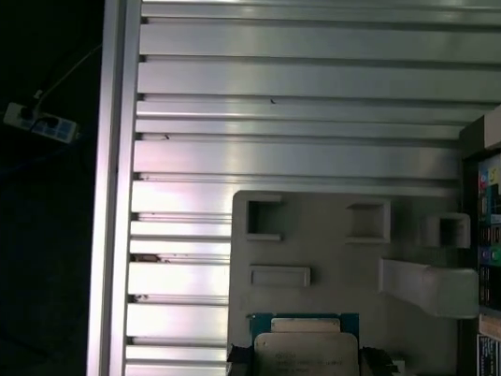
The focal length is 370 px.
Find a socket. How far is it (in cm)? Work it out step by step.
Pixel: (64, 131)
Edge pixels: (6, 112), (75, 134)
Size in the image = sqrt((75 - 6)^2 + (134 - 112)^2) = 72 px
Real size: about 22.9 cm
Depth = focal length * real size / size in the image = 370 * 22.9 / 72 = 117.7 cm
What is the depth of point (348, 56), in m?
0.37
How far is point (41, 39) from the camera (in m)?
1.21
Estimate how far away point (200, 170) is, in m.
0.36
